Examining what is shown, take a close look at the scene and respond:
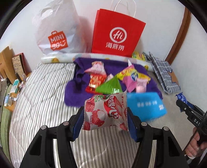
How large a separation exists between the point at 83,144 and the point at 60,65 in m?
0.34

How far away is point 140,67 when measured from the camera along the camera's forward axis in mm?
395

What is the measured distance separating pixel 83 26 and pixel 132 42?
0.29 metres

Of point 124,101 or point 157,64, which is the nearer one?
point 124,101

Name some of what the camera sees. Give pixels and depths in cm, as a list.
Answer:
- red paper bag (116,33): 31.3 cm
- long printed roll (58,59): 30.2 cm
- white plastic bag (57,32): 22.7 cm
- purple towel (72,93): 19.2 cm
- blue tissue pack (146,104): 18.6 cm

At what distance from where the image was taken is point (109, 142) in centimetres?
16.0

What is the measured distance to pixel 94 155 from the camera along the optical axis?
131 millimetres

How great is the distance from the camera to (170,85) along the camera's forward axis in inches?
14.20

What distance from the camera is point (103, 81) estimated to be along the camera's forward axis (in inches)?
9.75

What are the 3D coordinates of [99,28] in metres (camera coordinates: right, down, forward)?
(-0.025, -0.269, 0.289)

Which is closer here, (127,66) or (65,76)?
(65,76)

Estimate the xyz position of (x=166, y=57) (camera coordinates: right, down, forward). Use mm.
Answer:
(595, -298, 557)

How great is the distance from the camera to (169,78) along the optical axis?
1.348 ft

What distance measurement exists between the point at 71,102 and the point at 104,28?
336 millimetres

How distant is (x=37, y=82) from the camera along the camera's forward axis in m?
0.23

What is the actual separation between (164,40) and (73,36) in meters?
0.66

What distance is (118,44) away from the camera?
0.36 m

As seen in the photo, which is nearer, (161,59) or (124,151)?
(124,151)
